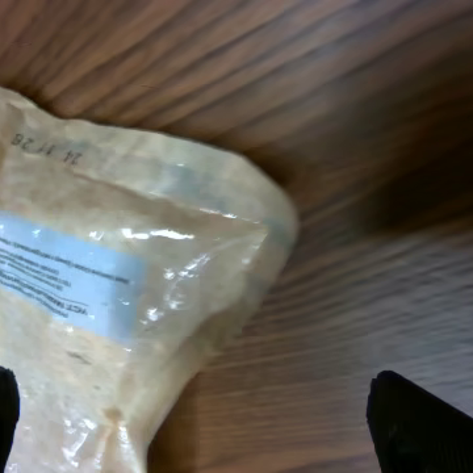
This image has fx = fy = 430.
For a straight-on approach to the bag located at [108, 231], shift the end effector 2.5 centimeters left and 2.1 centimeters up.
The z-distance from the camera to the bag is 12.4 centimeters.
